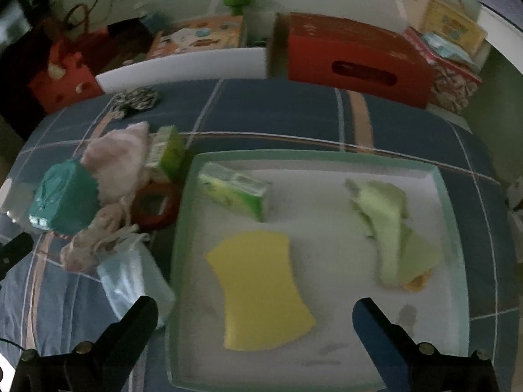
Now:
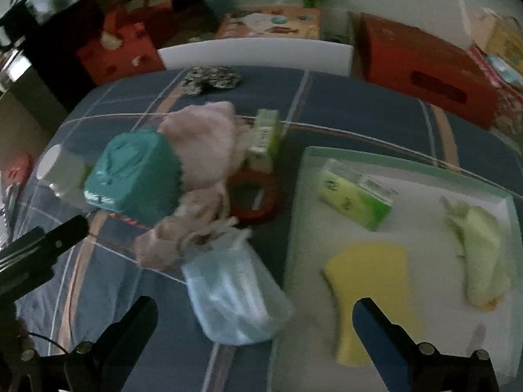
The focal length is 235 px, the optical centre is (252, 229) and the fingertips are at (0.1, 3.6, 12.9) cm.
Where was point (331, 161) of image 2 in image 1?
[208, 165]
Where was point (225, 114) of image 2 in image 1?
[139, 135]
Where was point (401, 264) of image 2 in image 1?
[283, 251]
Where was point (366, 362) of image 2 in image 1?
[254, 346]
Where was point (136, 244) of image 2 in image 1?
[61, 254]
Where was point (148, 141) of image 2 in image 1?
[69, 170]
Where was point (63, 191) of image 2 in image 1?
[17, 217]
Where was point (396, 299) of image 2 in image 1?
[277, 285]
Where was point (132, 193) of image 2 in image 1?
[57, 214]
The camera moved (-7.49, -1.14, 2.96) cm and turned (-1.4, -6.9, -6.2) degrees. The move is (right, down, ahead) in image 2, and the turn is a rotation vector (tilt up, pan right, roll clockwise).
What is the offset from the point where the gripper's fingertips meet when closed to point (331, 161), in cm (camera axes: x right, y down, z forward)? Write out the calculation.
Match in image 1: (208, 165)
Lens distortion: too large to triangulate
Depth by eye ≈ 18.4 cm
Right of the camera ≈ 6.6 cm
Down from the camera ≈ -5.7 cm
Offset = (right, down, depth) - fingertips = (6.6, -5.7, 18.4) - (0.1, 3.6, 12.9) = (6.5, -9.3, 5.5) cm
Is that point where the fingertips would close? no
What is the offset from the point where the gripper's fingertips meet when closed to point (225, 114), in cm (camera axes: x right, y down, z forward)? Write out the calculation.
Match in image 1: (139, 135)
Lens distortion: too large to triangulate
Depth by eye ≈ 26.0 cm
Right of the camera ≈ -3.3 cm
Down from the camera ≈ -13.9 cm
Offset = (right, down, depth) - fingertips = (-3.3, -13.9, 26.0) - (0.1, 3.6, 12.9) = (-3.4, -17.5, 13.1) cm
Is that point where the fingertips would close? no
